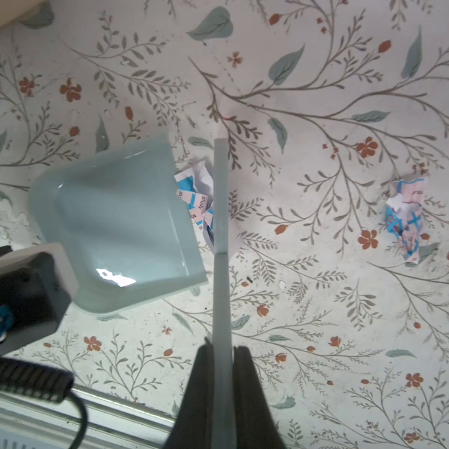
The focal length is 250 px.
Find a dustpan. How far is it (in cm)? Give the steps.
Location: (106, 206)
Endpoints: (92, 156), (136, 304)
Size in pixels = sqrt((136 - 92)**2 + (304 - 156)**2) = 154 px
Actual size ~ 13.3 cm
Depth = focal length * actual size / size in pixels = 250 * 13.3 / 154 = 21.6 cm
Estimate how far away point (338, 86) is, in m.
0.196
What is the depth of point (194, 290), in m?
0.245
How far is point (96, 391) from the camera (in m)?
0.283
